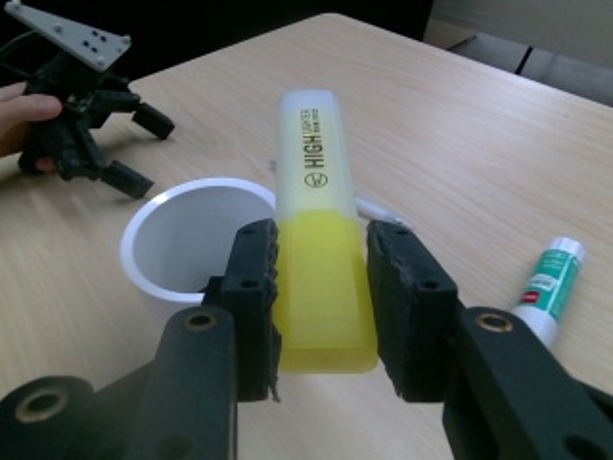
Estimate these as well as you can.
Input: Which of the point at [476, 261] and the point at [194, 50] is the camera farther from?
Output: the point at [194, 50]
Input: Checking: how far is the point at [510, 282] from my camera right now (cm)?
Output: roughly 29.7cm
Input: I'd like the distance from the camera to the point at [460, 200]. Answer in cm.
Output: roughly 35.8cm
